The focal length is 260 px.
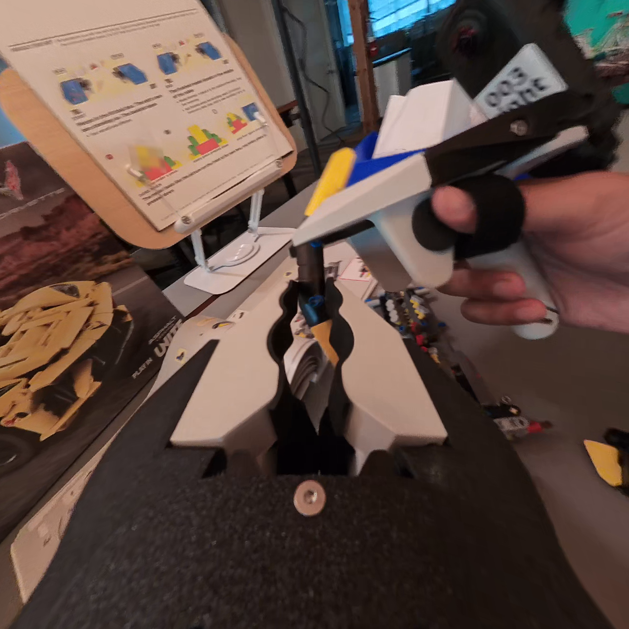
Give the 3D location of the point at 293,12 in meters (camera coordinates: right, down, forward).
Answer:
(-0.330, -4.642, 4.058)

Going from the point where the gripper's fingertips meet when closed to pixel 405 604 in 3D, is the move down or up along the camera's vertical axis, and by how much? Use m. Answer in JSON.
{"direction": "down", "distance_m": 0.057}

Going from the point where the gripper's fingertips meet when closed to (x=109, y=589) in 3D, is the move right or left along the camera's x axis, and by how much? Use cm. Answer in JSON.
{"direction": "left", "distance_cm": 3.1}

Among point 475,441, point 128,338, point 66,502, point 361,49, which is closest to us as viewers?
point 475,441

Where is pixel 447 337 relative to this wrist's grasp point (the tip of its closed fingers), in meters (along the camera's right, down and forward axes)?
(0.132, 0.037, 0.108)

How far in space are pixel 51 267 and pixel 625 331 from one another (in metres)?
0.45

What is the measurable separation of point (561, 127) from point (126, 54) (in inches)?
19.85

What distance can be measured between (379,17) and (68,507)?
7.50m

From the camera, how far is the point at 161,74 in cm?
37.3

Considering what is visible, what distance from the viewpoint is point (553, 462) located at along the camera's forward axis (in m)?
0.17

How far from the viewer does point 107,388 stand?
1.023 feet

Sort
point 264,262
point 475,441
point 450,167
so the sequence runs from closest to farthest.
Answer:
1. point 475,441
2. point 450,167
3. point 264,262

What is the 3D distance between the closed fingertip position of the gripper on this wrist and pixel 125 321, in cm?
28.9

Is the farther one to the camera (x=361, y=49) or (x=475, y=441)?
(x=361, y=49)

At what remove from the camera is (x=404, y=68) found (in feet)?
13.95

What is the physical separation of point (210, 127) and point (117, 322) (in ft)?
1.05

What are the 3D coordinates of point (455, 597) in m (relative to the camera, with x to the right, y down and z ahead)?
(0.021, 0.042, 0.039)

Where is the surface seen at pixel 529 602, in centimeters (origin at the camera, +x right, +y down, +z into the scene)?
(3.1, 4.2, 3.9)

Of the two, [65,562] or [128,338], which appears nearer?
[65,562]

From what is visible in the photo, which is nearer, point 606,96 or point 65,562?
point 65,562

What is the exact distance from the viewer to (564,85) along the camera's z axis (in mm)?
136

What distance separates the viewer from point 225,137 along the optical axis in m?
0.42

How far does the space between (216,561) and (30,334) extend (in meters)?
0.34

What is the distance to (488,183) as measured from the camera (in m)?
0.11

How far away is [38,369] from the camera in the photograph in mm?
261

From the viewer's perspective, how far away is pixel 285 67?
410.2cm

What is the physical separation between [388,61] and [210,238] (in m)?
4.13
